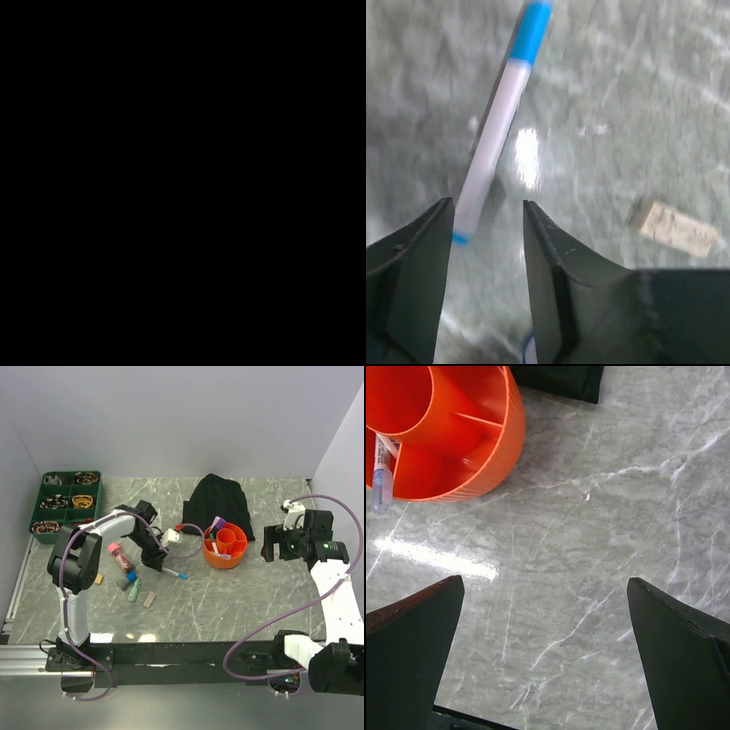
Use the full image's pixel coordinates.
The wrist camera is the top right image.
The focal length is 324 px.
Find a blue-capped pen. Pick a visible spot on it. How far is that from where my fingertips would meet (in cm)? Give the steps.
Where the fingertips would meet: at (488, 206), depth ≈ 14.9 cm
Blue-capped pen: at (497, 129), depth ≈ 16.2 cm
Forward = object depth − fingertip depth = 16.2 − 14.9 = 1.3 cm
Right of the fingertips ≈ 0.5 cm
Down from the fingertips ≈ -3.7 cm
Distance = √(forward² + right² + down²) = √(1.3² + 0.5² + (-3.7)²) = 4.0 cm
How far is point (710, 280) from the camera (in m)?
0.033
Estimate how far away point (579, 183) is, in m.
0.181
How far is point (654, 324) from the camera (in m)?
0.031
